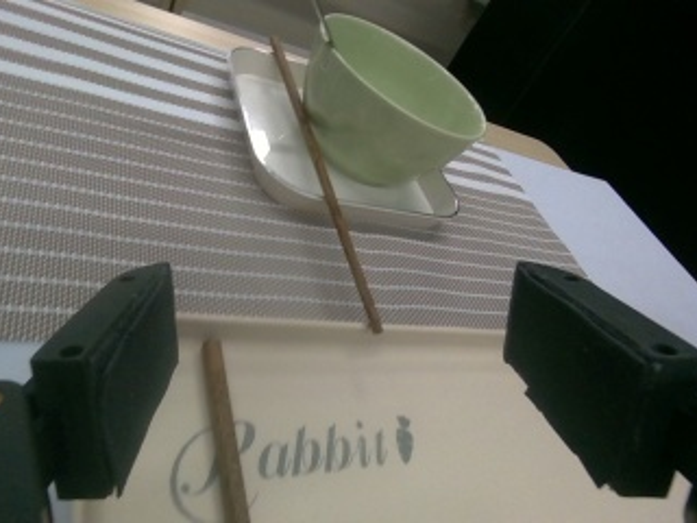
- Is the green bowl at (397, 116)'s width bigger than 220 mm?
- no
- how far away is the chopstick at (338, 221) from the camera in this shot
(Unit: mm) Use a full sentence.
- The z-distance from the camera to the chopstick at (338, 221) is 242 mm.
- What distance is the green bowl at (397, 116) from the camera at (mm)? Use a full sentence.
- Measured from the camera, the green bowl at (397, 116) is 250 mm away.
